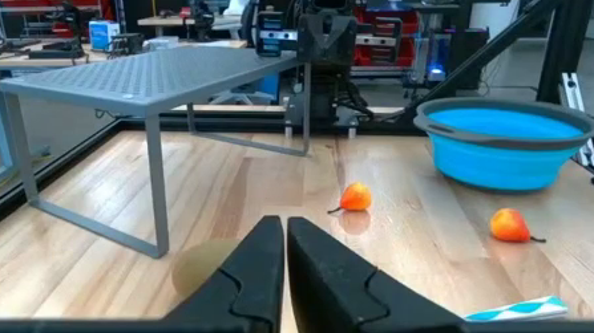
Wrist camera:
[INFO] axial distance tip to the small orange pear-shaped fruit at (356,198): 34.7cm
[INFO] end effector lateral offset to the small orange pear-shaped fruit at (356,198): 11.3cm right
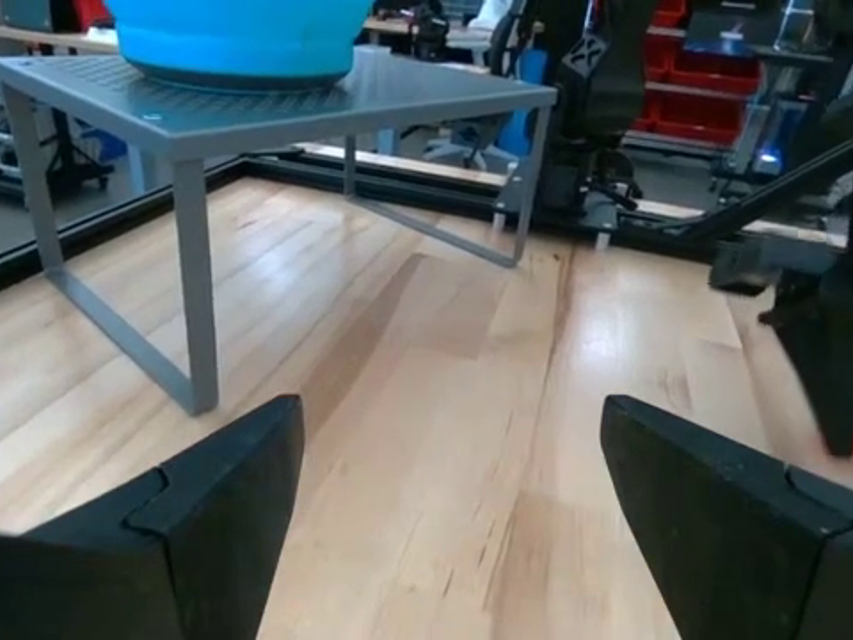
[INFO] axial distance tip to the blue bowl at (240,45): 23.4cm
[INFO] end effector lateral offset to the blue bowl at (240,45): 9.6cm left
